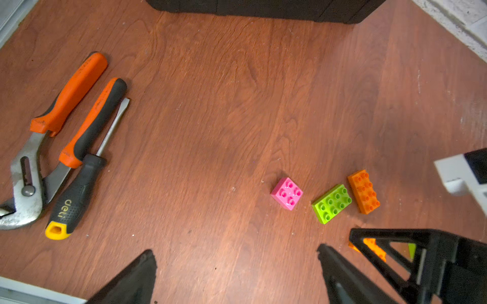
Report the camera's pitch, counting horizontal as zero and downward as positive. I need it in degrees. Approximately 71°
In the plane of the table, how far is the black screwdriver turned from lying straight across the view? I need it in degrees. Approximately 71°
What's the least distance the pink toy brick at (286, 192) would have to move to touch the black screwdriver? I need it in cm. Approximately 21 centimetres
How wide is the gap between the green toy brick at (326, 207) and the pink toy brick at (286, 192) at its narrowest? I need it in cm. Approximately 3 centimetres
